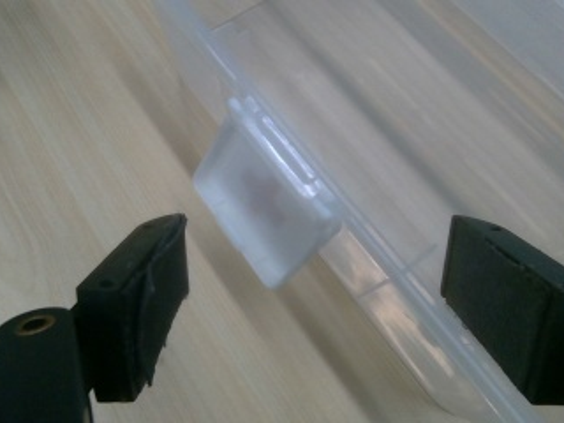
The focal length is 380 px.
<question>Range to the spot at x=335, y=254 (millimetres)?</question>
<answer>Roughly 232 mm from the viewpoint.</answer>
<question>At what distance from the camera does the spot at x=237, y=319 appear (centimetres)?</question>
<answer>It's roughly 22.0 cm from the lens.</answer>
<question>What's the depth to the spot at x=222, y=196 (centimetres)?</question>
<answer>Approximately 18.6 cm.</answer>
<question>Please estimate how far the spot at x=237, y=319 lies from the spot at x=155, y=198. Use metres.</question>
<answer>My estimate is 0.092 m.</answer>
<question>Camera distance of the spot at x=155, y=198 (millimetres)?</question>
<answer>Roughly 243 mm.</answer>
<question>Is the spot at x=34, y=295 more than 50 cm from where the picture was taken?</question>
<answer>no</answer>
